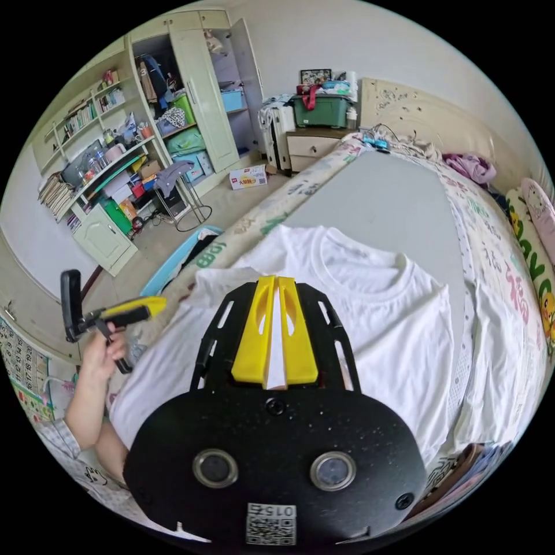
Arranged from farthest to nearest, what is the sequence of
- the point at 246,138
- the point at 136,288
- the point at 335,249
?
1. the point at 246,138
2. the point at 136,288
3. the point at 335,249

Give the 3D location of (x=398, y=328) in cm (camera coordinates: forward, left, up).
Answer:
(19.9, -18.2, -7.0)

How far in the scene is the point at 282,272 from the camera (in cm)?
28.7

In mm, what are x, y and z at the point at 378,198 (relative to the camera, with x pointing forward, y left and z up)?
(387, -301, 245)

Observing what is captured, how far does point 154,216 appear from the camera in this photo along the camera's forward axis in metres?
1.630

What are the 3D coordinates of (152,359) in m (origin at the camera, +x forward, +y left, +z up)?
(0.234, 0.231, -0.144)

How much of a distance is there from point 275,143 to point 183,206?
1139 millimetres

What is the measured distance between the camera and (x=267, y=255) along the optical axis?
307mm

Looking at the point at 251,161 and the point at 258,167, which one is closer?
the point at 258,167

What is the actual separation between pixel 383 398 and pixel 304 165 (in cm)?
164.6

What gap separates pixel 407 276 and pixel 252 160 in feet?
7.910

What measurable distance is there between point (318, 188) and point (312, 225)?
0.762ft

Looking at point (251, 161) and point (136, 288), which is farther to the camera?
point (251, 161)

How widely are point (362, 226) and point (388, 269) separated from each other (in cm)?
12.7

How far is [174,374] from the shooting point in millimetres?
221

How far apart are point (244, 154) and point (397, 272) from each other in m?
2.374

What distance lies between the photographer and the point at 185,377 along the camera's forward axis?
0.219 meters

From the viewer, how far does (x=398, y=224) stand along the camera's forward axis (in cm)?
31.8

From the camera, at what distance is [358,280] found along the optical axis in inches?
10.05

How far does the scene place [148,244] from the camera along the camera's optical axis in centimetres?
137.3

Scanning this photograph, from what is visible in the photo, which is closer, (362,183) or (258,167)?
(362,183)

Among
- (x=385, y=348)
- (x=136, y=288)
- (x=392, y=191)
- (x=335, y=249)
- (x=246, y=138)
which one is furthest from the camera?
(x=246, y=138)

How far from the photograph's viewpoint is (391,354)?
0.624 feet
